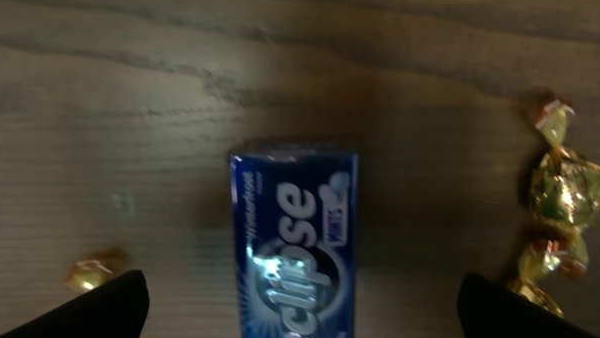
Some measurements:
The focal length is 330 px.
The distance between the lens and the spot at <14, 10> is 10.9 centimetres.
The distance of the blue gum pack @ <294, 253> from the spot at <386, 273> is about 5.0 centimetres.
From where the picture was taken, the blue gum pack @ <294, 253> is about 9.5 centimetres away.
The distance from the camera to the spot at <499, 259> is 12.5 centimetres.
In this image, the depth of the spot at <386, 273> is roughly 12.7 centimetres.
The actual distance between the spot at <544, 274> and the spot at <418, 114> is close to 7.3 centimetres.
